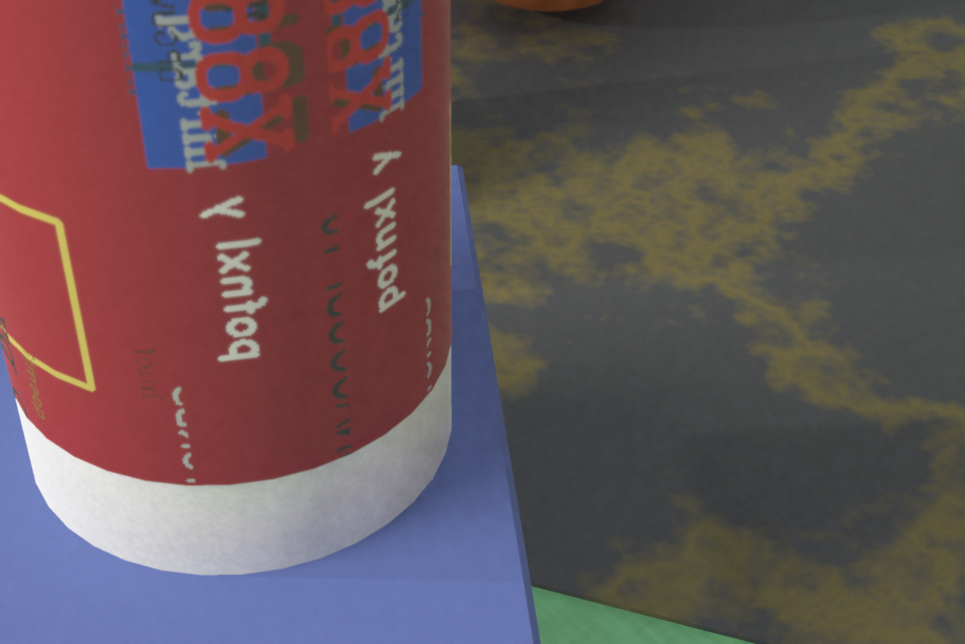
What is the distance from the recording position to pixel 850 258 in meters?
0.341

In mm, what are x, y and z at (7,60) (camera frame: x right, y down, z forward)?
(-44, -24, 142)

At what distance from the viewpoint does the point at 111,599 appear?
17.8 centimetres

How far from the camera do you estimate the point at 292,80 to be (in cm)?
14.3

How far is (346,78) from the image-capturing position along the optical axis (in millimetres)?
147

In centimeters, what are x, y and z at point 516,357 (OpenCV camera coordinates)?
(0.7, 0.7, 31.2)

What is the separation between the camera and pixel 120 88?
0.140 meters

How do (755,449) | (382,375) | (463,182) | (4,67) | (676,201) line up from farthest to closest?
1. (676,201)
2. (755,449)
3. (463,182)
4. (382,375)
5. (4,67)

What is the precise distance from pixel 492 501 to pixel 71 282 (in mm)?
62

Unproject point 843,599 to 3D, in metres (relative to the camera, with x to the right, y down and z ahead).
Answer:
(0.062, 0.048, 0.262)

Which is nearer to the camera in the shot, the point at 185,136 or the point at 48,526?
the point at 185,136

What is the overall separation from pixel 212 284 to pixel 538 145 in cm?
23.0

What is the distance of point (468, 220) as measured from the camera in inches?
9.47

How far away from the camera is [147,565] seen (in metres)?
0.182

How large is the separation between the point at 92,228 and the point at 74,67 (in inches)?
0.72

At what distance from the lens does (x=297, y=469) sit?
0.173 metres

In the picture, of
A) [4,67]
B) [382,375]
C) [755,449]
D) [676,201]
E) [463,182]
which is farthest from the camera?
[676,201]

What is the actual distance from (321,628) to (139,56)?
0.233 feet

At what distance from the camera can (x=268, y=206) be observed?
15.0 centimetres

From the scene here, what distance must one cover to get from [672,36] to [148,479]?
0.284 metres

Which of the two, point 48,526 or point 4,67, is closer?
point 4,67

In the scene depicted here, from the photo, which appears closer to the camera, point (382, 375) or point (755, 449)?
point (382, 375)

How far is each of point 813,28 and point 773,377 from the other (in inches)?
6.13
